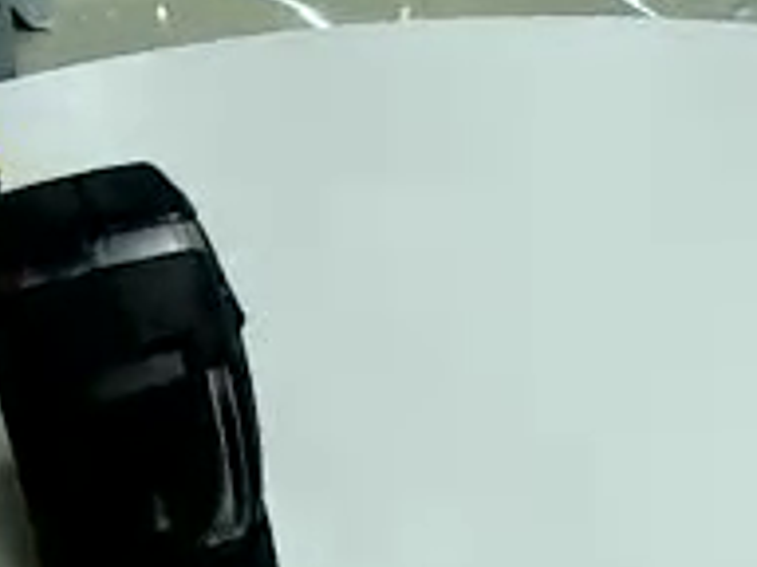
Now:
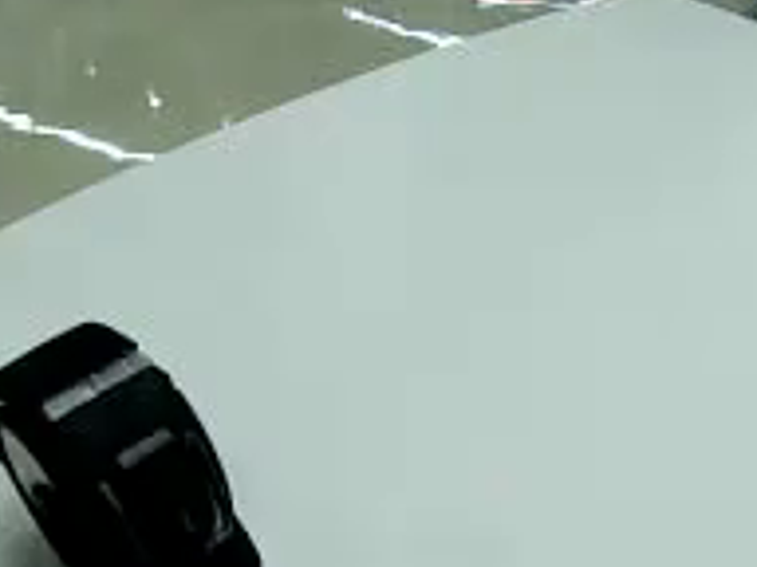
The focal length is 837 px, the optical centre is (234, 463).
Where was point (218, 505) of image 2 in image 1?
[233, 488]
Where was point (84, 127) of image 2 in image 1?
[320, 9]
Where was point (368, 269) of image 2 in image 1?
[570, 230]
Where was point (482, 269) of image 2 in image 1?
[709, 281]
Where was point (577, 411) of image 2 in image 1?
out of view
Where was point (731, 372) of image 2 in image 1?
out of view
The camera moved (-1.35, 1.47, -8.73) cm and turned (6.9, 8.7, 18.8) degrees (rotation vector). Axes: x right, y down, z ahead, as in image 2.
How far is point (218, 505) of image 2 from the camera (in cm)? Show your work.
Same point in image 1: (233, 488)
Lens distortion: small
With the camera's turn undone = (233, 488) rotated by (-6.9, -8.7, -18.8) degrees = (131, 609)
Parallax in y = 609 - 505 = 104 px
Pixels from centre = 609 - 463 = 146 px
Depth = (focal length * move down - pixels from centre * move ahead) / parallax = (837 * 1.47 - 146 * (-8.73)) / 104 = (1230.39 - (-1274.58)) / 104 = 2504.97 / 104 = 24.1 cm
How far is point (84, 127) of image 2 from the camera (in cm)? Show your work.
Same point in image 1: (320, 9)
Lens distortion: too large to triangulate
Depth ~ 243.2 cm
